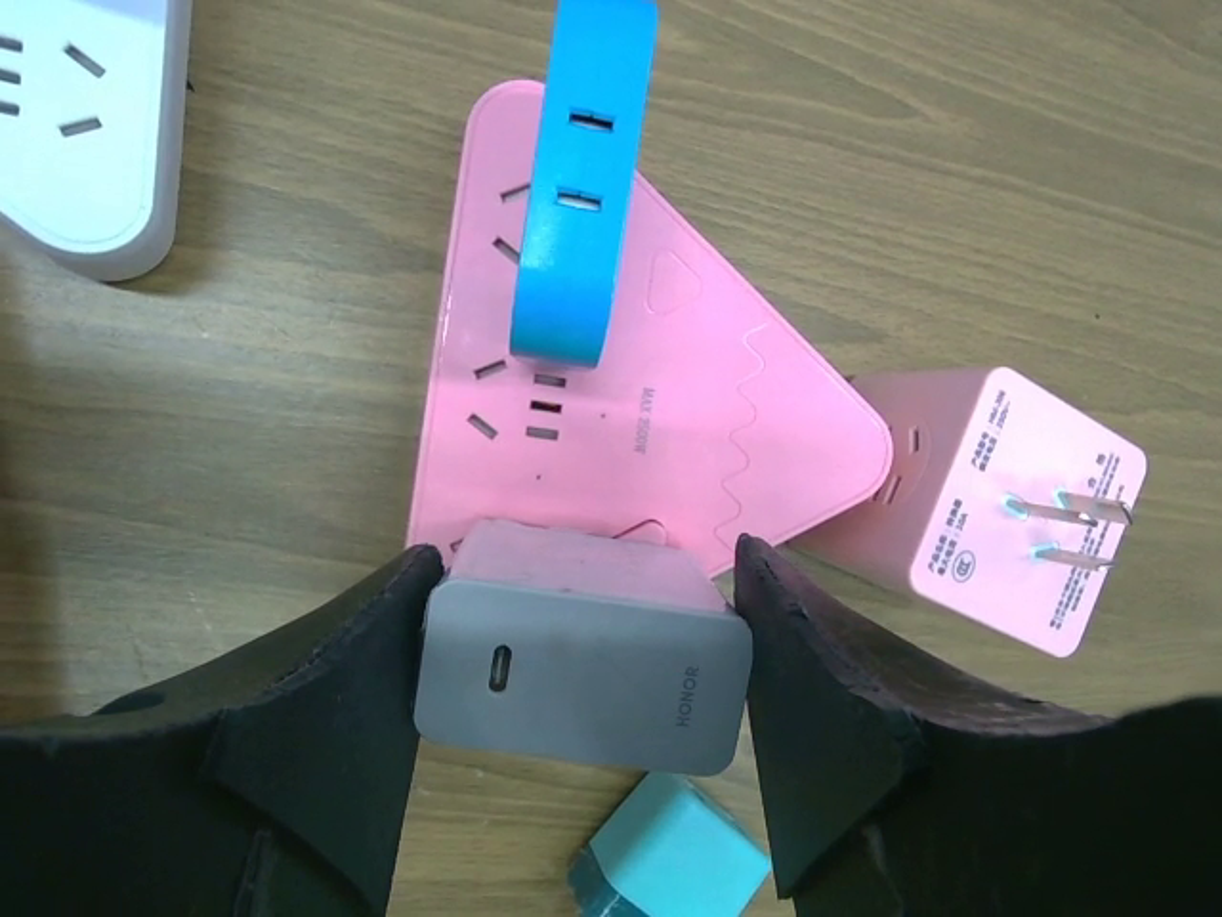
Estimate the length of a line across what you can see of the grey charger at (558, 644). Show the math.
Real span ~ 5.3 cm
Endpoints: (425, 626), (750, 671)
Span in the image = sqrt((750 - 425)**2 + (671 - 626)**2) = 328 px
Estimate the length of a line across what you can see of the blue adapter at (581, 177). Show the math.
Real span ~ 1.7 cm
Endpoints: (531, 170), (633, 186)
Span in the image = sqrt((633 - 531)**2 + (186 - 170)**2) = 103 px
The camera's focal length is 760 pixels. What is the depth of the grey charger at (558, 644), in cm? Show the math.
Distance = focal length * real span / span in the image = 760 * 5.3 / 328 = 12.3 cm
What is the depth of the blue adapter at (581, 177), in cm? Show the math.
Distance = focal length * real span / span in the image = 760 * 1.7 / 103 = 12.5 cm
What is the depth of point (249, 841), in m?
0.075
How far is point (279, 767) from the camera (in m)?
0.081
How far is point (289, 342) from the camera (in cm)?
19.8
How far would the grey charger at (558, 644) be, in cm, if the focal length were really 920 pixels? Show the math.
Distance = focal length * real span / span in the image = 920 * 5.3 / 328 = 14.9 cm
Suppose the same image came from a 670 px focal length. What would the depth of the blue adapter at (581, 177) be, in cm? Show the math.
Distance = focal length * real span / span in the image = 670 * 1.7 / 103 = 11.1 cm
